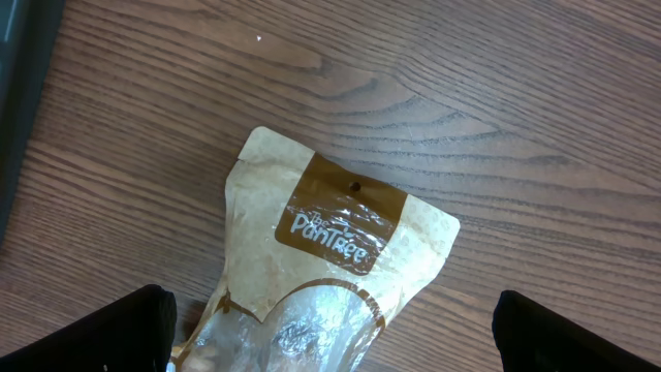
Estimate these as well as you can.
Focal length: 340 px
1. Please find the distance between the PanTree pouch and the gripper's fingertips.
The PanTree pouch is 4.8 inches away.
